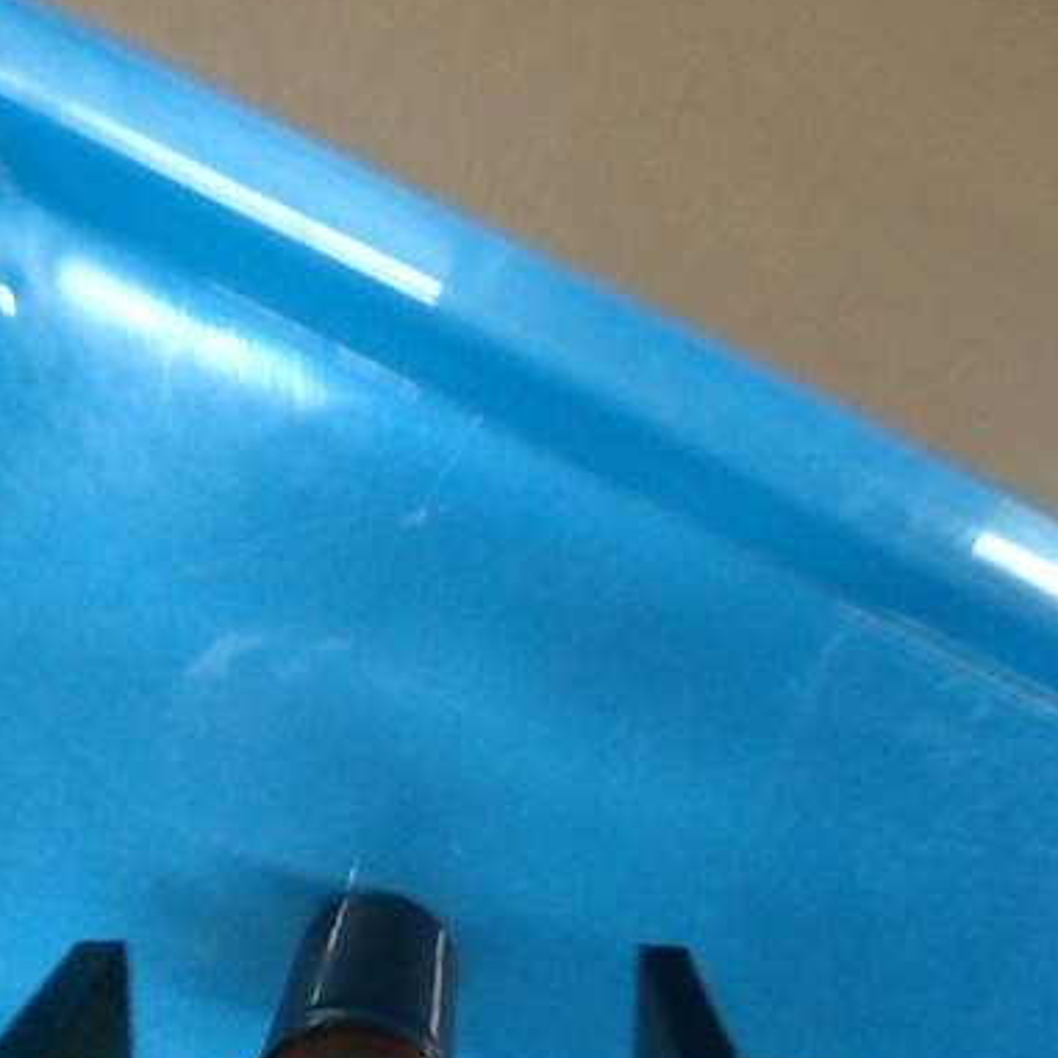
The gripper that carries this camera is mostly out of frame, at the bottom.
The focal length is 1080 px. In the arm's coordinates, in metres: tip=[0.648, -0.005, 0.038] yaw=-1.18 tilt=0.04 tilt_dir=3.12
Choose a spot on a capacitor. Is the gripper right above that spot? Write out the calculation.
Capacitor: at (359, 1053)
Spot straight below the gripper: (379, 1024)
Offset right in the picture: about -0.002 m
Offset up in the picture: about -0.001 m
Picture right, in the arm's axes = (cos(yaw), sin(yaw)) = (cos(-1.18), sin(-1.18)) = (0.381, -0.925)
Picture up, in the arm's axes = (-sin(yaw), cos(yaw)) = (0.925, 0.381)
Move = offset right * picture right + offset up * picture up = -0.002 * (0.381, -0.925) + (-0.001) * (0.925, 0.381) = (-0.002, 0.001) m
Goal = tip + move = (0.648, -0.005) + (-0.002, 0.001) = (0.646, -0.004) m
Length of the move = sqrt((-0.002)^2 + 0.001^2) = 0.002 m
Lined up (within 0.02 m)? 0.002 < 0.02, so yes
